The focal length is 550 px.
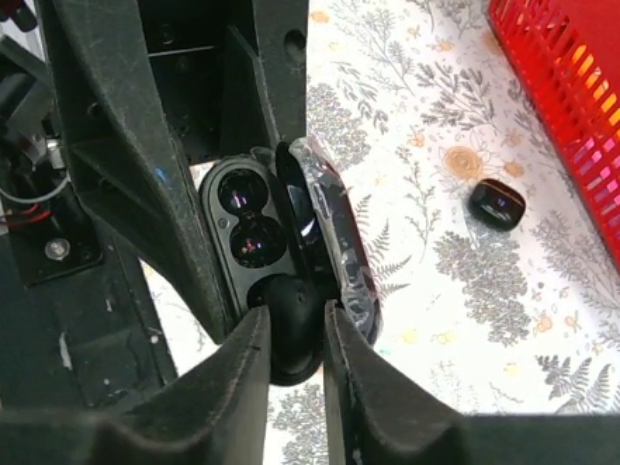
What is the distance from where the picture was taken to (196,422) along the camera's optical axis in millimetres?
74

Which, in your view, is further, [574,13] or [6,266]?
[574,13]

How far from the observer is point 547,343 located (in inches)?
19.68

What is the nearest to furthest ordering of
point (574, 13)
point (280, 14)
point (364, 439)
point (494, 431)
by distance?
point (494, 431) < point (364, 439) < point (280, 14) < point (574, 13)

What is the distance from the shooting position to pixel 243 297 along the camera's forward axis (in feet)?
0.505

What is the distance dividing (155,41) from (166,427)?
135mm

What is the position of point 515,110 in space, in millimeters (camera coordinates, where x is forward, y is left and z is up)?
(613, -225, 134)

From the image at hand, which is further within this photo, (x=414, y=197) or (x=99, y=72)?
(x=414, y=197)

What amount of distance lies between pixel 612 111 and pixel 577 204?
107mm

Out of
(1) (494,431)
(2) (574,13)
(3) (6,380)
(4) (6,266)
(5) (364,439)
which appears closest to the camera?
(1) (494,431)

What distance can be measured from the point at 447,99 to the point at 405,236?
179mm

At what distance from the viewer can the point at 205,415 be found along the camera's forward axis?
0.077 metres

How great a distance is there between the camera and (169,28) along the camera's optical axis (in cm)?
17.0

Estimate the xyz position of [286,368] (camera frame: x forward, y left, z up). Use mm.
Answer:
(153, 7, -38)

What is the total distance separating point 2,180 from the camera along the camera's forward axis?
1.458ft

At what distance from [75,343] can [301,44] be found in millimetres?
366

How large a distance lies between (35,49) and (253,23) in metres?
0.302

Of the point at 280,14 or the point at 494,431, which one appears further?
the point at 280,14

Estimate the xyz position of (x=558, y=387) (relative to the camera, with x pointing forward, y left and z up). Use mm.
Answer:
(484, -219, -136)

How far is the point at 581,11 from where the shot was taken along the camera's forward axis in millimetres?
508

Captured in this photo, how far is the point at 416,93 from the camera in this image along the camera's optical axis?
1.985 ft

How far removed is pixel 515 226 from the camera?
1.752 ft

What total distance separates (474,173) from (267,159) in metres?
0.447
